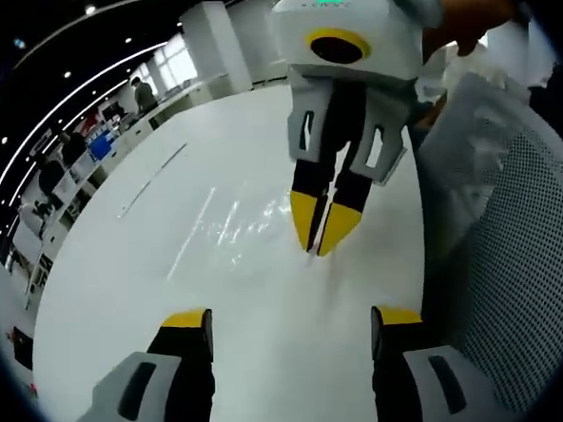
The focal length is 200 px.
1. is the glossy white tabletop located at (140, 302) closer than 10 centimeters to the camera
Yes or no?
No
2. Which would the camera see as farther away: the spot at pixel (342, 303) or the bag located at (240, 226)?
The bag located at (240, 226)
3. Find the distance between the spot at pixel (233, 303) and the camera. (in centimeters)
18.6 centimeters
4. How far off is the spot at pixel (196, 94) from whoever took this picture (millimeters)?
2647 millimeters
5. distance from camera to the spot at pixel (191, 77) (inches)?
156.2 inches
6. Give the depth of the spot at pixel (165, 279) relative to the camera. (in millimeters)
228 millimeters
